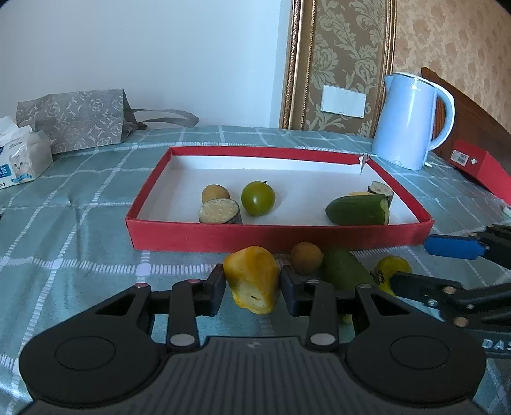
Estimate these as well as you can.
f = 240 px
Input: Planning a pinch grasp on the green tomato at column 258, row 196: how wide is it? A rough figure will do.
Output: 3 cm
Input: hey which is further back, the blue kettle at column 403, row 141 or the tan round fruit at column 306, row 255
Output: the blue kettle
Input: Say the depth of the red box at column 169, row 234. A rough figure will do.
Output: 18 cm
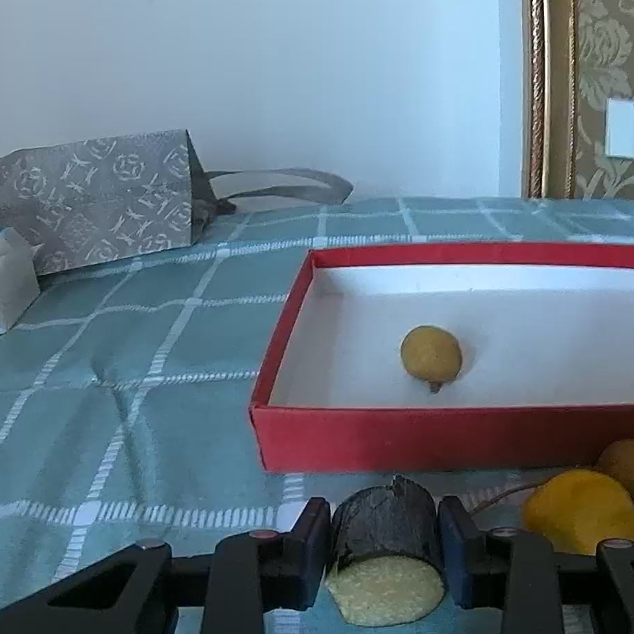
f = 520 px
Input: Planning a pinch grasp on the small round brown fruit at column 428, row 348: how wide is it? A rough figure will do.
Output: 3 cm
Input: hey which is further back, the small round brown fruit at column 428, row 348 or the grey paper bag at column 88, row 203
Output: the grey paper bag
